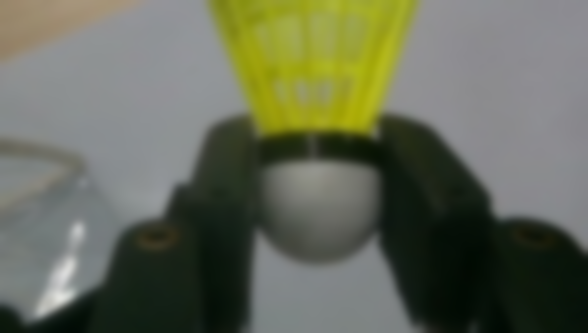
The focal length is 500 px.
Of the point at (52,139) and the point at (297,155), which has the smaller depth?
The point at (297,155)
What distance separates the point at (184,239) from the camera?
Approximately 70 millimetres
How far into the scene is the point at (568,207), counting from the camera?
Approximately 400 millimetres
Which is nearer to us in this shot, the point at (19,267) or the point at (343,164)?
The point at (343,164)
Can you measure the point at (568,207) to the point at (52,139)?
Approximately 392 millimetres
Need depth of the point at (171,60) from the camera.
Approximately 387 millimetres
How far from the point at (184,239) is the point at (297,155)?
Approximately 30 millimetres
